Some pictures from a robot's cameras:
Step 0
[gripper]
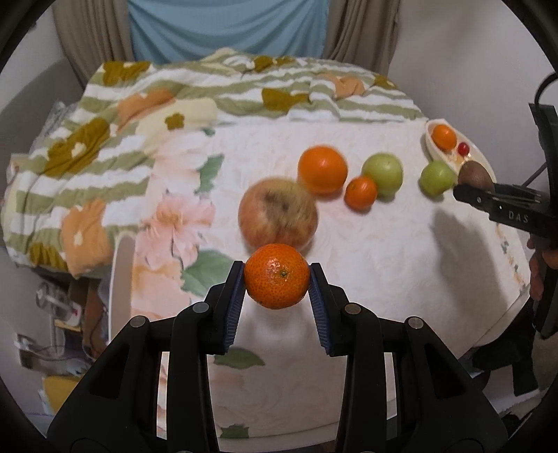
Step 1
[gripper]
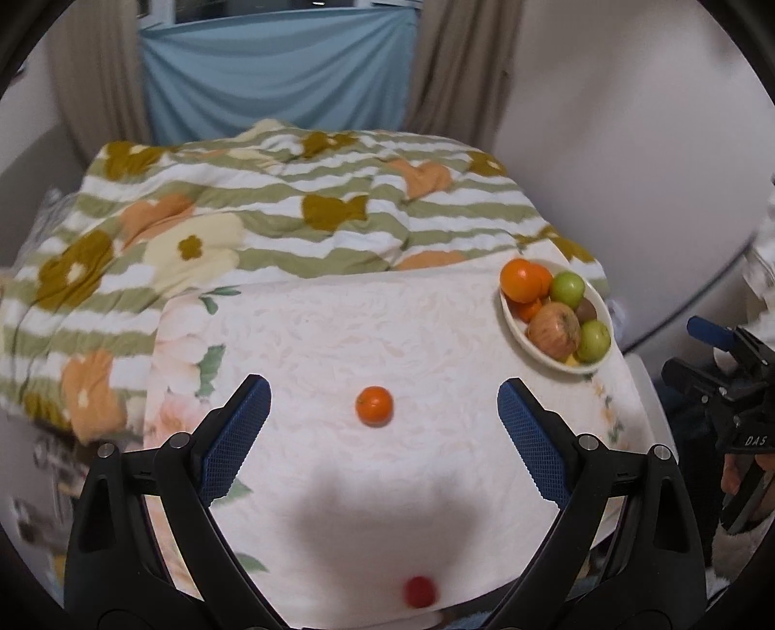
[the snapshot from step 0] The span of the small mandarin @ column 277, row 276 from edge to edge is 3.3 centimeters.
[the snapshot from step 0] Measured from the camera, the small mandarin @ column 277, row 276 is 9.8 centimeters away.
